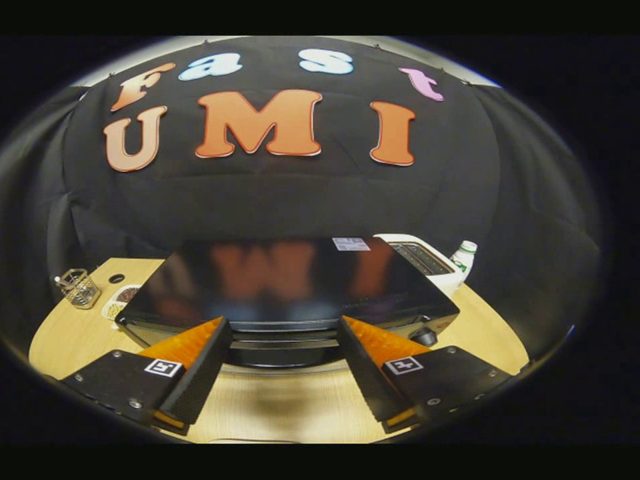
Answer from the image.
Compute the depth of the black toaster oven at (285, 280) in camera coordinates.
I'd estimate 23.5 centimeters.
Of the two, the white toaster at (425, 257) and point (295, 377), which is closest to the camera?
Looks like point (295, 377).
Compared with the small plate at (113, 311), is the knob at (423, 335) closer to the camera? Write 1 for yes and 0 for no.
1
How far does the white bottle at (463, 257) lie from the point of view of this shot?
I'd say 40.1 centimeters.
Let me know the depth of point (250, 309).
18.3 centimeters, roughly.
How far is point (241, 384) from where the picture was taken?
Depth: 25.1 centimeters.
